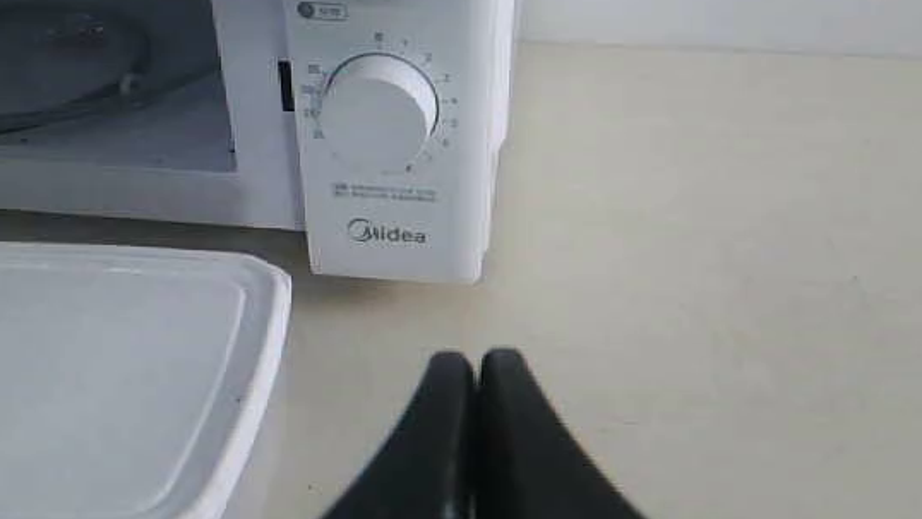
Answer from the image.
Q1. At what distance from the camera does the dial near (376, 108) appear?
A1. about 32 centimeters

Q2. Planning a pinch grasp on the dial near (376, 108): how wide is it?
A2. about 5 centimeters

